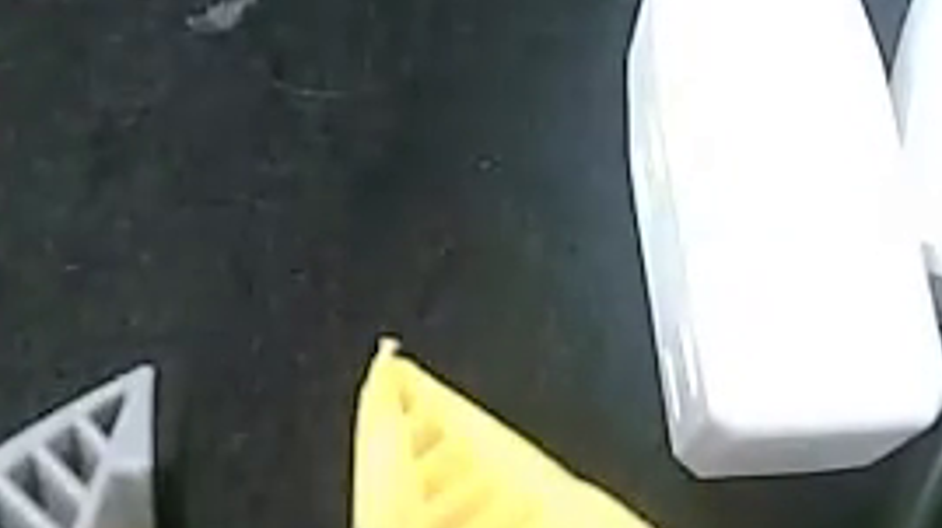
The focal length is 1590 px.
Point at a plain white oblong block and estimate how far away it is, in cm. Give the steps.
Location: (800, 344)
Endpoints: (635, 208), (902, 168)
Apparent size = √((902 − 635)² + (208 − 168)²) = 270 px
Real size ≈ 2.4 cm
Distance = focal length × real size ÷ apparent size = 1590 × 2.4 ÷ 270 = 14.1 cm
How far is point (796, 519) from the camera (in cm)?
15.6
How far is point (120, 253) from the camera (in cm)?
17.0
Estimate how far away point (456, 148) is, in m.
0.170
